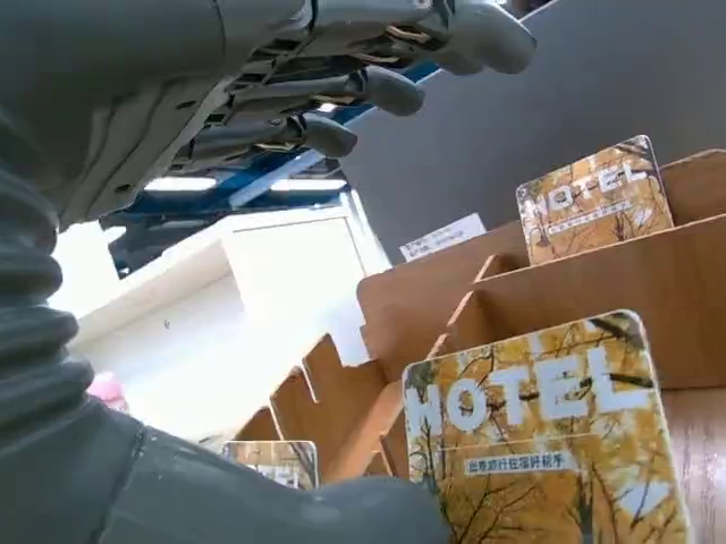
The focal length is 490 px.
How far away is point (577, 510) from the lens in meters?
0.069

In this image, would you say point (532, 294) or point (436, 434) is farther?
point (532, 294)

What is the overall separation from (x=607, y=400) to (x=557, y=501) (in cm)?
1.7

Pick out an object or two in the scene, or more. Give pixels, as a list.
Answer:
- box [630, 295]

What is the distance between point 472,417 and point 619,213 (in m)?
0.098

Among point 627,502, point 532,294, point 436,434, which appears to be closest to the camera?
point 627,502

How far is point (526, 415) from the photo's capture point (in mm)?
79

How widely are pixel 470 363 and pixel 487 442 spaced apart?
0.014m

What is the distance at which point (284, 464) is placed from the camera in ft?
0.422

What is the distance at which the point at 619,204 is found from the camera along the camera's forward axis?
14.9cm

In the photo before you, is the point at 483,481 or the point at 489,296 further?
the point at 489,296

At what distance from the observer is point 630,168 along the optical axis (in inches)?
5.86

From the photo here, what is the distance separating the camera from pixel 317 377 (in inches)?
8.87

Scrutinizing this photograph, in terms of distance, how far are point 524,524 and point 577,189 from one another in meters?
0.119

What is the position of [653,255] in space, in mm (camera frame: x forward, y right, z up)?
(129, 80, 5)

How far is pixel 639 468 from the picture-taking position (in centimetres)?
6.4

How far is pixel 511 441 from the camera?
8.0 centimetres

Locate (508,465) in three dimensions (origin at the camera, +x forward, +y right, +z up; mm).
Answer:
(79, 24, -32)
